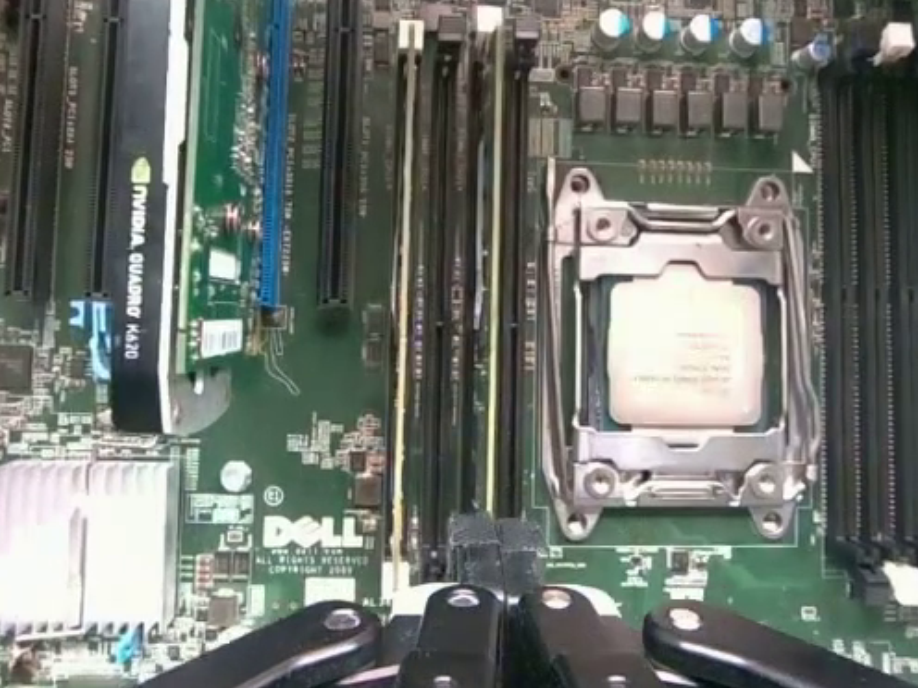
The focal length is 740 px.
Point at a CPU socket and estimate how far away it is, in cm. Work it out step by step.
Position in the image: (683, 350)
Edge pixels: (679, 204), (679, 507)
Span in the image = 507 - 204 = 303 px
Real span ≈ 8.4 cm
Depth = focal length * real span / span in the image = 740 * 8.4 / 303 = 20.5 cm
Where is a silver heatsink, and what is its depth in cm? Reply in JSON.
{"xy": [80, 539], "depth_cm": 18.3}
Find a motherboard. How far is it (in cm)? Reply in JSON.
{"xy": [322, 442], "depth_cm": 19.9}
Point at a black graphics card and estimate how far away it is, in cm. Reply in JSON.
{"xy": [145, 185], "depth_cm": 13.2}
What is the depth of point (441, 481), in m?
0.197
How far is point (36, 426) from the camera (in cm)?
19.4
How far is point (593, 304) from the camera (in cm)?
20.2
